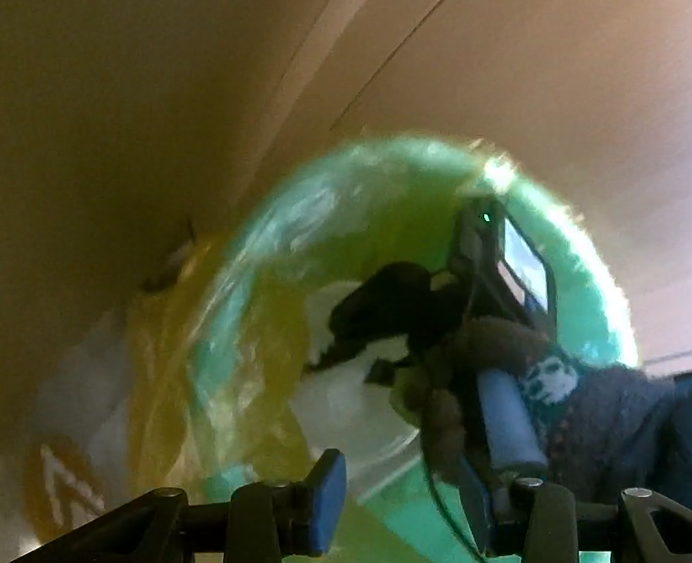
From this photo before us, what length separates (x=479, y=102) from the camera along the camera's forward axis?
352mm

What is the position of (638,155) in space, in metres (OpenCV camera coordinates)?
(0.202, -0.095, 0.298)

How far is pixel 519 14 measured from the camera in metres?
0.287

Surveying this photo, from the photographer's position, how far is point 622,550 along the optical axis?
0.070 metres

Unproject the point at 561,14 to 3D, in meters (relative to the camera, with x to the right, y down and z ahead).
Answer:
(0.135, -0.181, 0.270)

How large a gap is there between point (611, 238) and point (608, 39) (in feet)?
0.527

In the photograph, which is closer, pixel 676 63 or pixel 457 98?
pixel 676 63

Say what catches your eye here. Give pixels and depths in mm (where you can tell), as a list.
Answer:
- yellowish plastic liner (266, 301)
- wooden cabinet wall (665, 101): 261 mm

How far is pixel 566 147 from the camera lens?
1.087ft

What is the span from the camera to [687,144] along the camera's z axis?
0.267m

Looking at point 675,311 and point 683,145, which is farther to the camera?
point 675,311

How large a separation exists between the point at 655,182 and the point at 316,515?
33.0cm

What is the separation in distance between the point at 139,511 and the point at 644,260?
0.385 m

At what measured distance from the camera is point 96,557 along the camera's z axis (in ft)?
0.203

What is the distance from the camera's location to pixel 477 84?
1.123 ft

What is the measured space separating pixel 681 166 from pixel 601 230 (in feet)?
0.293

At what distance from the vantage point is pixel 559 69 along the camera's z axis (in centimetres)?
29.8

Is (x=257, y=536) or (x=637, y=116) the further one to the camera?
(x=637, y=116)
